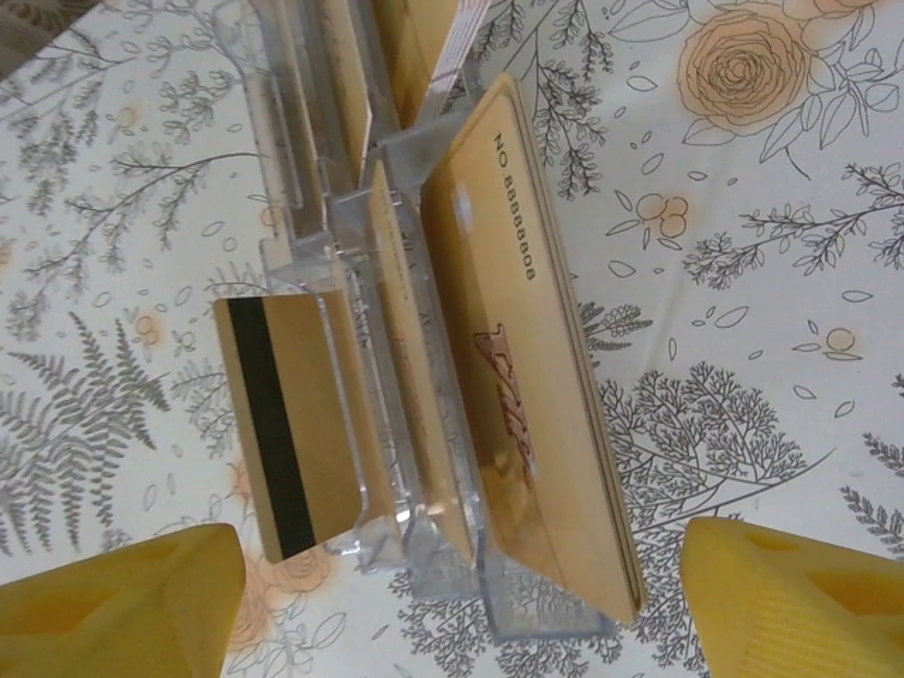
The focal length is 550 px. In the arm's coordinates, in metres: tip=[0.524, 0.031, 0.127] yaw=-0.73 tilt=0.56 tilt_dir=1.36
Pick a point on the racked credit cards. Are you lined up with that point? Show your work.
Racked credit cards: at (523, 408)
Going straight down, the gripper lands at: (485, 522)
Gap right in the picture ≈ 0.009 m
Gap up in the picture ≈ 0.023 m
Picture right, in the arm's axes = (cos(yaw), sin(yaw)) = (cos(-0.73), sin(-0.73)) = (0.745, -0.667)
Picture up, in the arm's axes = (-sin(yaw), cos(yaw)) = (0.667, 0.745)
Move = gap right * picture right + gap up * picture up = 0.009 * (0.745, -0.667) + 0.023 * (0.667, 0.745) = (0.022, 0.011) m
New position = tip + move = (0.524, 0.031) + (0.022, 0.011) = (0.546, 0.042) m
Distance to move = sqrt(0.022^2 + 0.011^2) = 0.025 m
Lined up (within 0.02 m)? 0.025 >= 0.02, so no
